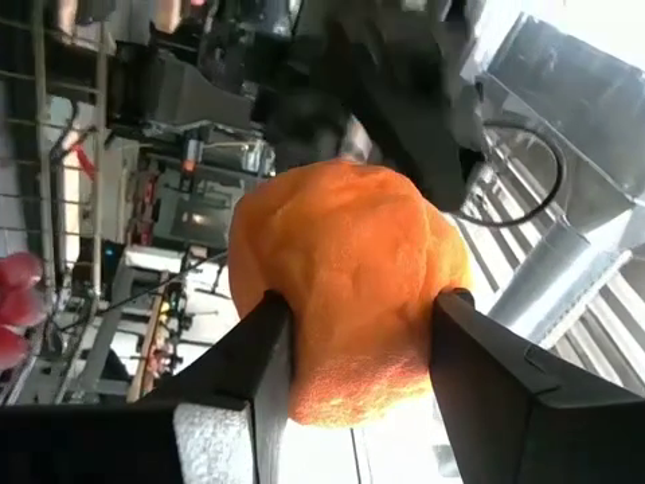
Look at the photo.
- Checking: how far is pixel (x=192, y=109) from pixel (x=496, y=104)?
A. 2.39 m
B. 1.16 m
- A
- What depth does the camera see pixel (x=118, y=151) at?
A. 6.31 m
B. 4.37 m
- B
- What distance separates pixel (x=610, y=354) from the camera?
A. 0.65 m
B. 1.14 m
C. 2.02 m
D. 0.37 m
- C
